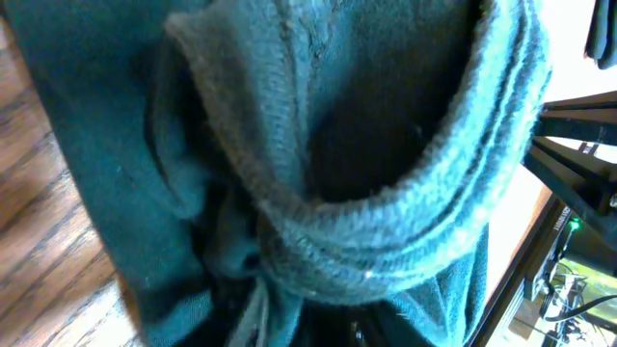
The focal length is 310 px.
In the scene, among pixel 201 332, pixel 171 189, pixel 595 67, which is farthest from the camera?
pixel 595 67

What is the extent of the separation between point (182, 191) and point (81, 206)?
0.078 feet

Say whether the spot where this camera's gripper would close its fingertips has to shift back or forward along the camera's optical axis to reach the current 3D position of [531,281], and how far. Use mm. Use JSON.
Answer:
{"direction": "forward", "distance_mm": 281}

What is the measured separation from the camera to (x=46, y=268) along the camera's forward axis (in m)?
0.075

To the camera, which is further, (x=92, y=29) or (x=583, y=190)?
(x=583, y=190)

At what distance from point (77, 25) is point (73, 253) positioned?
2.10 inches

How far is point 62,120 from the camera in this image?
0.220ft

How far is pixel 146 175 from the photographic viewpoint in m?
0.078

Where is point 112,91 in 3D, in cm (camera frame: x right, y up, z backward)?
(-4.3, 1.8, -6.8)

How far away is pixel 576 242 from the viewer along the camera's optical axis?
0.379 metres

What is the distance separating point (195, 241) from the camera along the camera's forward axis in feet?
0.309

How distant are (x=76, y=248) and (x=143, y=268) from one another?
0.017m

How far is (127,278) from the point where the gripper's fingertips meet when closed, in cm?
5.1

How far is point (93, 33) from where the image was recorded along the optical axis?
0.063m

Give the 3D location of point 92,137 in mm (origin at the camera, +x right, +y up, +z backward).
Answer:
(-49, 8, -70)

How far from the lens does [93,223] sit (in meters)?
0.078

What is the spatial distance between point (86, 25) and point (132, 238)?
0.052 metres

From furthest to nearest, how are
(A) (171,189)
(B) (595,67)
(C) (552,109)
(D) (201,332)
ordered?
1. (B) (595,67)
2. (C) (552,109)
3. (A) (171,189)
4. (D) (201,332)

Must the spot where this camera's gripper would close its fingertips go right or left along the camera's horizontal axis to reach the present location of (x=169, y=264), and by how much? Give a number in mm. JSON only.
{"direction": "left", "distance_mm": 40}

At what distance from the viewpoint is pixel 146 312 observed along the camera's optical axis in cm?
9.2

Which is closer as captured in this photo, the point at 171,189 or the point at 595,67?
the point at 171,189

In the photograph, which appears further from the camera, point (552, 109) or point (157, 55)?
point (552, 109)

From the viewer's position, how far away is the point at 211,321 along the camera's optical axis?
62mm

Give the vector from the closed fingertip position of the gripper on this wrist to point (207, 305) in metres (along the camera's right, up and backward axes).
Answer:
(-0.032, -0.009, -0.006)

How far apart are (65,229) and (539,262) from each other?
466 millimetres

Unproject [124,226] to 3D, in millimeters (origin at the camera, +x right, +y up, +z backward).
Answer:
(-48, -14, -81)
